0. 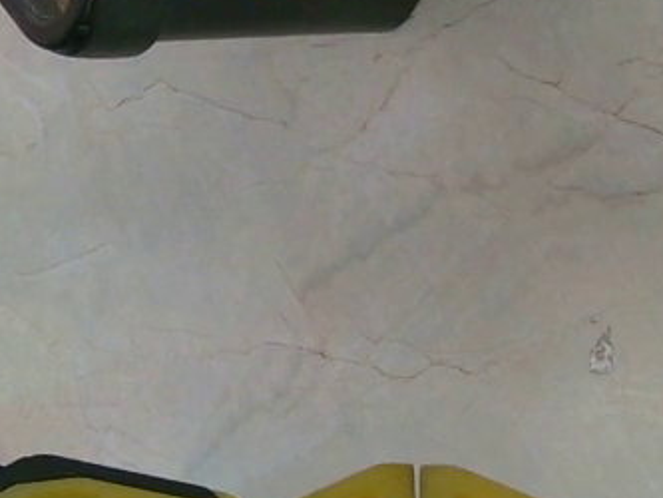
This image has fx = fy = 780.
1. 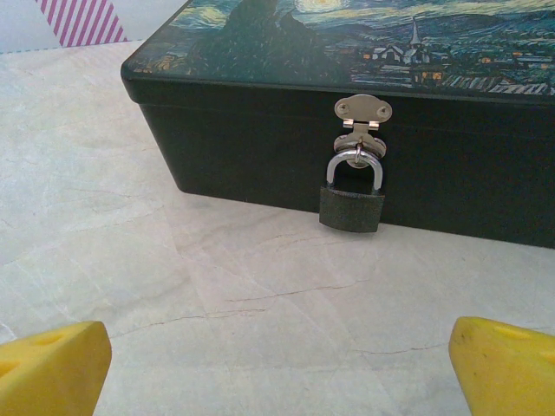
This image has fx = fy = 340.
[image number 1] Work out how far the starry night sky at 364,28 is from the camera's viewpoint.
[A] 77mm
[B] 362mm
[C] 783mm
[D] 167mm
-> [D]
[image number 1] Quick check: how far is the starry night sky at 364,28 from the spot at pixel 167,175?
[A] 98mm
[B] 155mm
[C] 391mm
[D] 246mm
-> [B]
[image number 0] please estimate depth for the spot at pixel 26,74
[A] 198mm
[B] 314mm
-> [B]
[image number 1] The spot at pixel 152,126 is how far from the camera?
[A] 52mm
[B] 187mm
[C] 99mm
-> [B]
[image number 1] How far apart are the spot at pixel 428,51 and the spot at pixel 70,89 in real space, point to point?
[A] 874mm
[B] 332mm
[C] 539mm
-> [B]
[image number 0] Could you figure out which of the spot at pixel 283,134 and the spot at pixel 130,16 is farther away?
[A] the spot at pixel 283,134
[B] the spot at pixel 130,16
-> [A]
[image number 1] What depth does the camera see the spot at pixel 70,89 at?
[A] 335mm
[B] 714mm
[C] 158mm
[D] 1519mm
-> [A]
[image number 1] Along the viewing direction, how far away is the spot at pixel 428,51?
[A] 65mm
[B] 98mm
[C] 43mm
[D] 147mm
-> [D]
